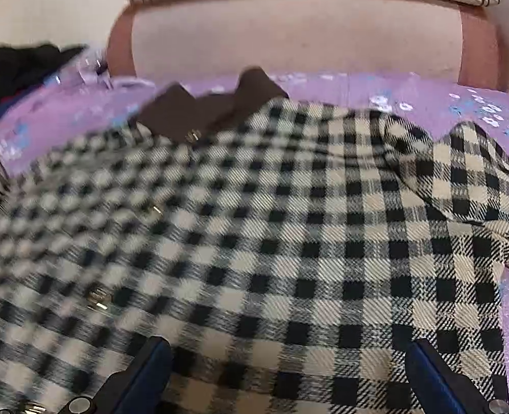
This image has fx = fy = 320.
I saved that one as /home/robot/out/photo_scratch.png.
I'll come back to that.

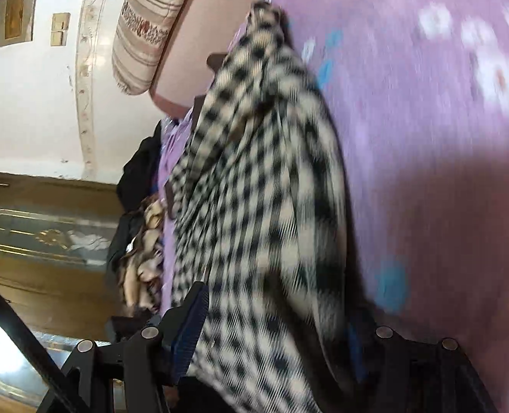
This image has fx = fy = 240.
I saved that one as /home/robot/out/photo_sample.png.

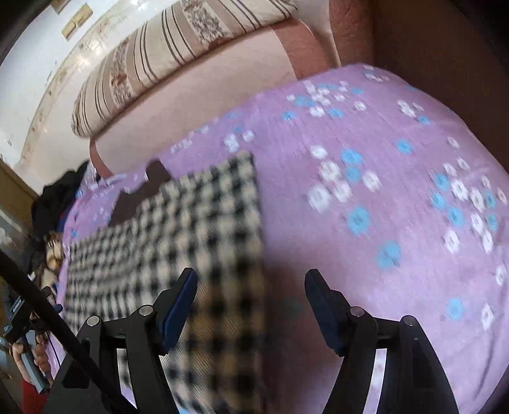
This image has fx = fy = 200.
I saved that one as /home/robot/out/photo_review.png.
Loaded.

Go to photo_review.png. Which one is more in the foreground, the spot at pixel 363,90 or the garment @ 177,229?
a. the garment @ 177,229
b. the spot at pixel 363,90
a. the garment @ 177,229
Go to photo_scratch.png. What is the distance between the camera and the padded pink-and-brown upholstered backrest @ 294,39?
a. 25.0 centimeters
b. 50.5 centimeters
b. 50.5 centimeters
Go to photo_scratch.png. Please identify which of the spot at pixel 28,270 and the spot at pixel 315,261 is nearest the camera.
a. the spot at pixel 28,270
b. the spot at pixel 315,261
b. the spot at pixel 315,261
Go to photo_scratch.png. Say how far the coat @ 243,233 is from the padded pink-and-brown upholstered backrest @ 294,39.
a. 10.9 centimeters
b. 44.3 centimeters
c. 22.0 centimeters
b. 44.3 centimeters
